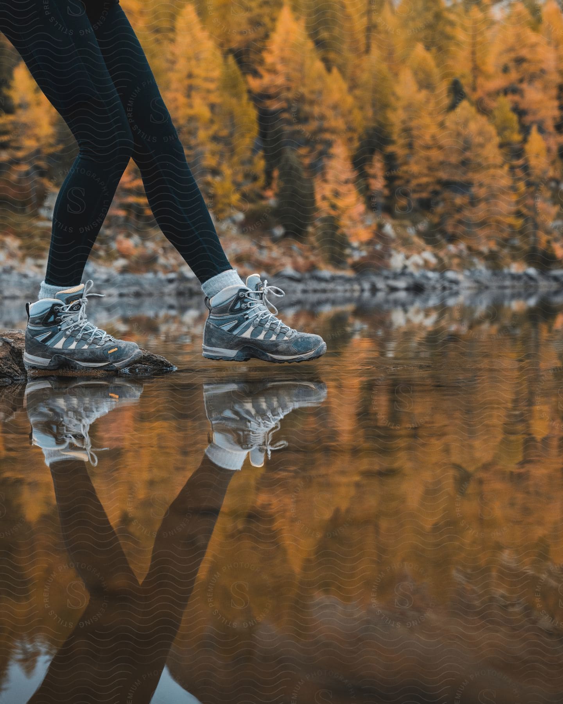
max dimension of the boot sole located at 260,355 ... 0.9 ft.
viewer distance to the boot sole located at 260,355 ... 8.3 ft.
